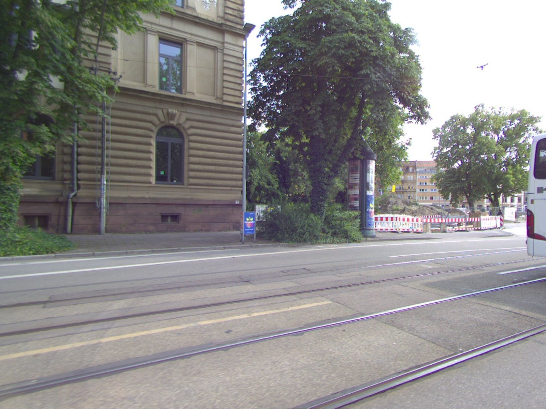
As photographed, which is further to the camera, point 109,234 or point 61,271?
point 109,234

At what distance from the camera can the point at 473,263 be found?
8713mm

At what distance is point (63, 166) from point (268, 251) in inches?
439

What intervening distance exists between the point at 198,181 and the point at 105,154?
457 centimetres

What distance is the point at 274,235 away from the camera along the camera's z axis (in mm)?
15281

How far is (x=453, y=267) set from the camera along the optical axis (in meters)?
8.06

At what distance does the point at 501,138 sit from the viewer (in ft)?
199

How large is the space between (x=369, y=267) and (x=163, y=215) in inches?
513

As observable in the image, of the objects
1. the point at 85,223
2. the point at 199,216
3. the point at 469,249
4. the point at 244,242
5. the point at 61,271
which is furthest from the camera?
the point at 199,216

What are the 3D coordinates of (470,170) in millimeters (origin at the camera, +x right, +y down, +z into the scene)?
(38919, -6344, 63610)

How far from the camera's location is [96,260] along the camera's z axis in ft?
31.0

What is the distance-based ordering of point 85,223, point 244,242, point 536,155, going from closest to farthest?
point 536,155 → point 244,242 → point 85,223

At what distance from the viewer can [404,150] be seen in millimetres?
36938

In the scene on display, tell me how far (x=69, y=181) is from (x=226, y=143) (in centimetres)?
791

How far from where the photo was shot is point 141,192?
1753 cm

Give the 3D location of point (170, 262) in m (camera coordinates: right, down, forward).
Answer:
(-2.66, 1.46, 9.00)

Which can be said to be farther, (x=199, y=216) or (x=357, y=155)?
(x=199, y=216)

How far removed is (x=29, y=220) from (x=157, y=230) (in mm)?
5365

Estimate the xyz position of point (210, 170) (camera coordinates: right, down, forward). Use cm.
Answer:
(-351, -183, 1923)

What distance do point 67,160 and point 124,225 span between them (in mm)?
3814

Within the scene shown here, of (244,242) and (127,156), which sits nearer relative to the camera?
(244,242)

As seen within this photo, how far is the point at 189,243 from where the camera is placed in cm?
1288

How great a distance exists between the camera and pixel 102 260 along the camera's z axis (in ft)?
30.9
